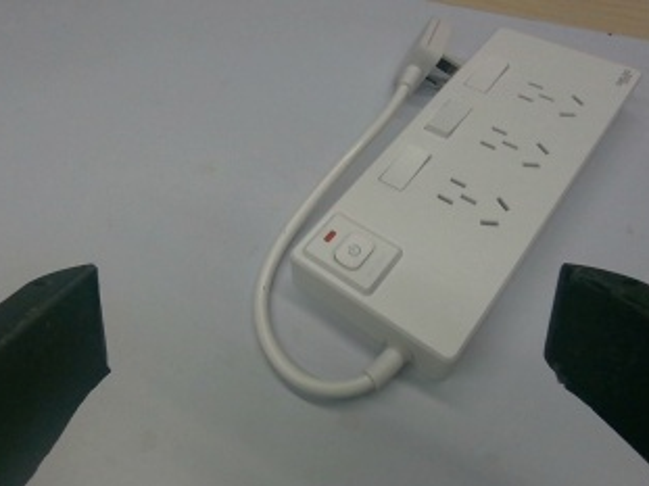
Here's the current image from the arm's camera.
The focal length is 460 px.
distance camera to the rectangular button at (412,159) (cm):
23.5
width (the power strip at (410,255)) (cm):
8.3
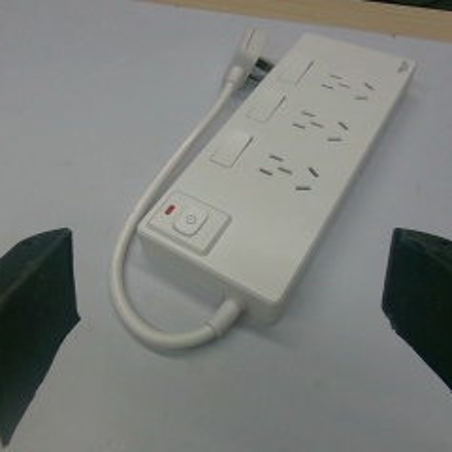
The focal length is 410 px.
distance camera to the power strip at (234,225) (cm):
21.7
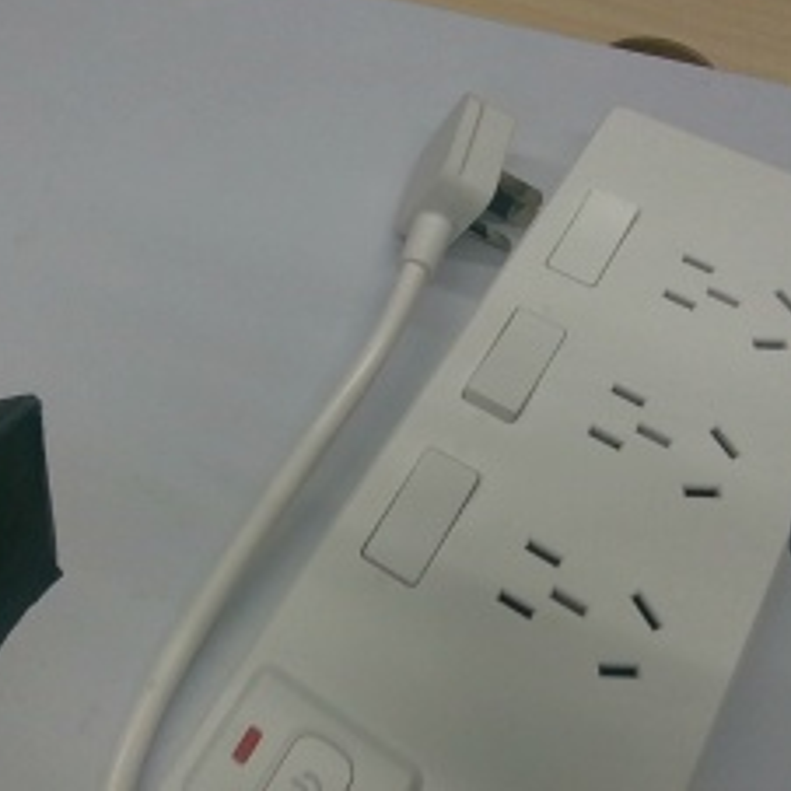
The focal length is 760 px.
distance camera to the plug at (467,194) (cm):
20.2
